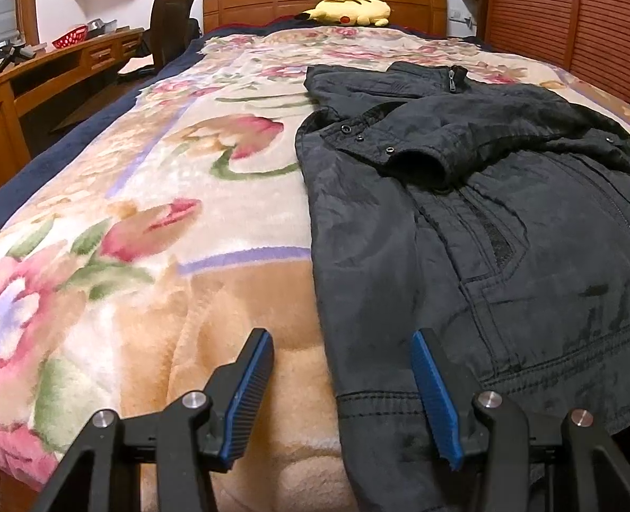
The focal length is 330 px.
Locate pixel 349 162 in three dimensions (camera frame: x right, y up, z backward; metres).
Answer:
(0.027, 0.074, -0.252)

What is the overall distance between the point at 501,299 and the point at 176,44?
60.01 inches

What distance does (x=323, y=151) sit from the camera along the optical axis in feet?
0.889

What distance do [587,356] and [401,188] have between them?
16.4cm

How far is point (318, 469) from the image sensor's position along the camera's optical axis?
0.304 ft

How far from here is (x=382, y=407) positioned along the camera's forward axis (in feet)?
0.328

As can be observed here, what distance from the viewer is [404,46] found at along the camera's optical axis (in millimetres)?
1178

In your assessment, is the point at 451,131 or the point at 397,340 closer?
the point at 397,340

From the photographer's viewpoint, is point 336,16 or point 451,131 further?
point 336,16

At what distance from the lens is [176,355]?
0.127 meters

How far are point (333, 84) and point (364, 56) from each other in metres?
0.595

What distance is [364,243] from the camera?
0.163m

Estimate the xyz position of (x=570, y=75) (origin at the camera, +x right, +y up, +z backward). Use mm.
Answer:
(752, 549, -636)

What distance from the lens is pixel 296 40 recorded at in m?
1.231

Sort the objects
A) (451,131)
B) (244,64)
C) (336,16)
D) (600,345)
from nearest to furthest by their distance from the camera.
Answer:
1. (600,345)
2. (451,131)
3. (244,64)
4. (336,16)

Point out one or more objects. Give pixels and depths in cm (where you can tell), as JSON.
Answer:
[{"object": "yellow plush toy", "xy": [347, 9], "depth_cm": 131.4}, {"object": "black zip-up jacket", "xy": [507, 230], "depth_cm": 17.0}, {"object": "floral blanket", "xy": [147, 230], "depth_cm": 21.7}, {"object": "wooden desk", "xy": [2, 112]}]

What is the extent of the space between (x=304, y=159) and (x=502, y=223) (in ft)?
0.554

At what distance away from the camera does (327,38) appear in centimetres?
126.2
